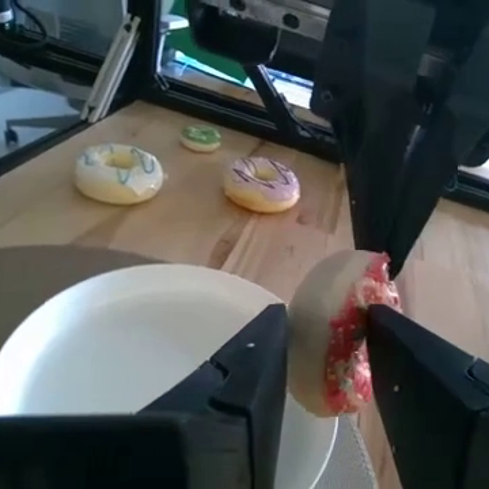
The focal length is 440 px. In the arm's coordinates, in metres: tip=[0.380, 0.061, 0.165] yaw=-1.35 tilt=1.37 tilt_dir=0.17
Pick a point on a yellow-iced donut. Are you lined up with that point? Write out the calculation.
Yellow-iced donut: at (118, 171)
Going straight down, the gripper lands at: (335, 320)
Offset right in the image ≈ -0.148 m
Offset up in the image ≈ 0.300 m
Image right, in the arm's axes = (cos(yaw), sin(yaw)) = (cos(-1.35), sin(-1.35)) = (0.219, -0.976)
Image up, in the arm's axes = (-sin(yaw), cos(yaw)) = (0.976, 0.219)
Move = offset right × image right + offset up × image up = -0.148 × (0.219, -0.976) + 0.300 × (0.976, 0.219) = (0.260, 0.210) m
Goal = tip + move = (0.380, 0.061) + (0.260, 0.210) = (0.640, 0.271) m
Length of the move = √(0.260² + 0.210²) = 0.334 m
Lined up (within 0.02 m)? 0.334 ≥ 0.02, so no
